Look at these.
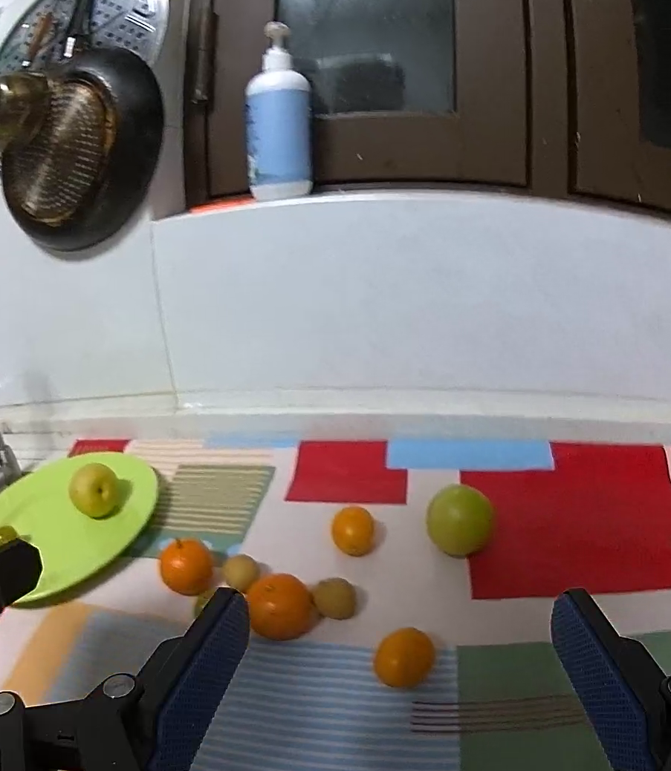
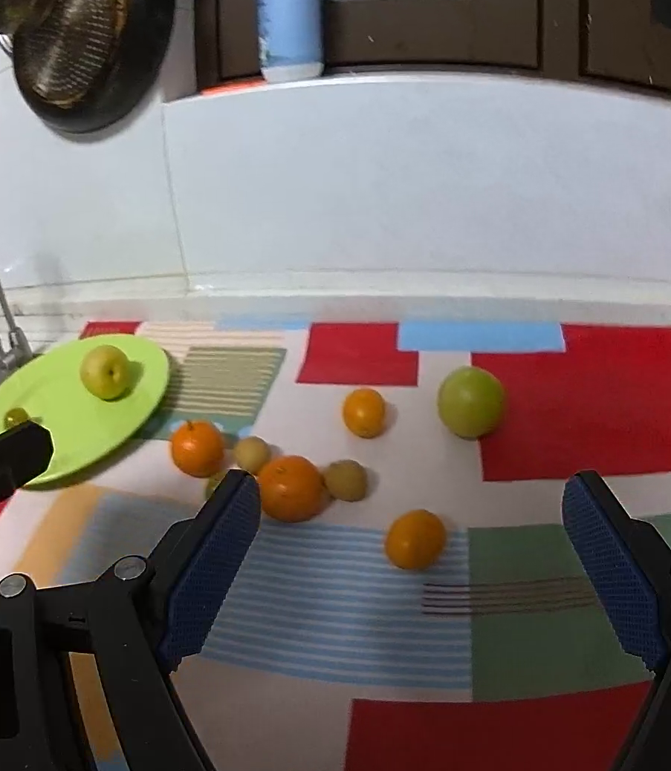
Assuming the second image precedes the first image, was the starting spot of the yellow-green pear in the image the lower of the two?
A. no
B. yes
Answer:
A. no
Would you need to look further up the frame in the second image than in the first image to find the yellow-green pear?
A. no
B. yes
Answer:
B. yes
